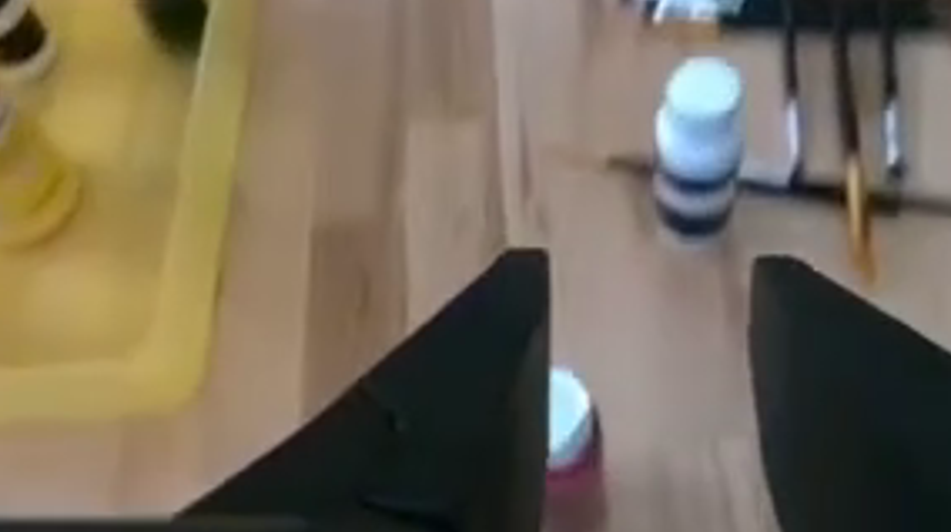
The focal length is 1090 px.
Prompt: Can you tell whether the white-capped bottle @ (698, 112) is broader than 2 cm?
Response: Yes

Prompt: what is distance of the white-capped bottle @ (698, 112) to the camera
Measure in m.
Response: Approx. 0.393 m

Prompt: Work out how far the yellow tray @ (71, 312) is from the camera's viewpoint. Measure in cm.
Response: Approx. 47.3 cm

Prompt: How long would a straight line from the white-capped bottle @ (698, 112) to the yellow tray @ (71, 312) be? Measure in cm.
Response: Approx. 28.8 cm

